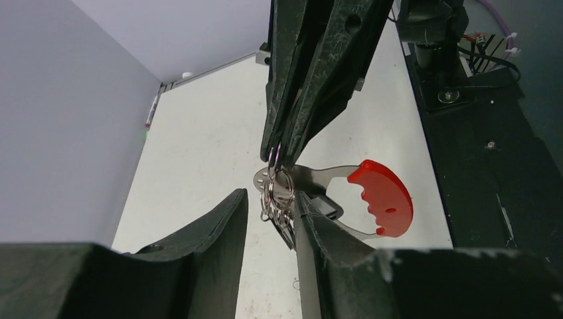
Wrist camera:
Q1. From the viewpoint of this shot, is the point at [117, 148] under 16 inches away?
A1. nope

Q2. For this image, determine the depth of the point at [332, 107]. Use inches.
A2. about 7.6 inches

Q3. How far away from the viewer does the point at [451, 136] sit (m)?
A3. about 0.434 meters

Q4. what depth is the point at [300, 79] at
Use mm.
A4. about 164 millimeters

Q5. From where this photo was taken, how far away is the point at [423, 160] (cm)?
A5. about 43.7 centimeters

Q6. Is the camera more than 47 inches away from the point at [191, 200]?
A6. nope

